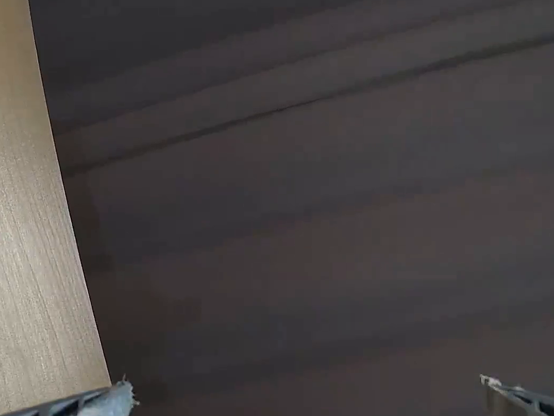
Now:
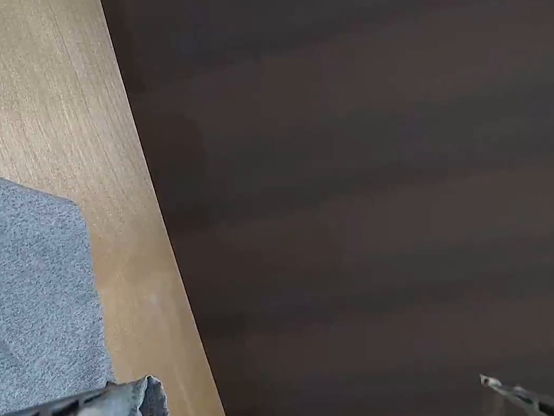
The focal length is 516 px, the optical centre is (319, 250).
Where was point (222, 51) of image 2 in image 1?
[187, 237]
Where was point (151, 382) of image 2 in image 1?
out of view
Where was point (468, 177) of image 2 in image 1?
[418, 354]
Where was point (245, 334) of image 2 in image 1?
out of view
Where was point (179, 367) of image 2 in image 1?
out of view
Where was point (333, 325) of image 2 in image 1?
out of view
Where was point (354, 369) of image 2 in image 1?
out of view
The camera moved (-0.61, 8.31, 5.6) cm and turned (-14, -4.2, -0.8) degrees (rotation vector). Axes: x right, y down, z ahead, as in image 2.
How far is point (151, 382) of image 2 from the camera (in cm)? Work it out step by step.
In image 1: out of view, so can't triangulate
Estimated depth ≈ 29.7 cm
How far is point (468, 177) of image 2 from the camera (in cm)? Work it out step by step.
In image 1: (418, 354)
Lens distortion: small
Corrected for the turn = (418, 354) rotated by (14, 4.2, 0.8) degrees = (455, 229)
Parallax in y = 229 - 177 = 52 px
Pixels from centre = 229 - 250 = -21 px
Depth = (focal length · move down - pixels from centre · move ahead) / parallax = (516 · 8.31 - (-21) · 5.6) / 52 = (4287.96 - (-117.6)) / 52 = 4405.56 / 52 = 84.7 cm
